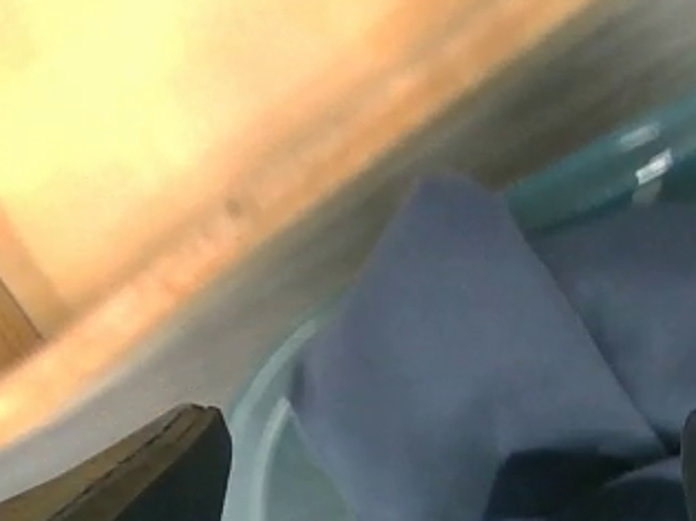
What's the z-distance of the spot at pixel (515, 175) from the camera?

Around 27.6 centimeters.

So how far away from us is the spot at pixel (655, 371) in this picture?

Around 19.3 centimeters.

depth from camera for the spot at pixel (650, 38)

Around 26.0 centimeters.

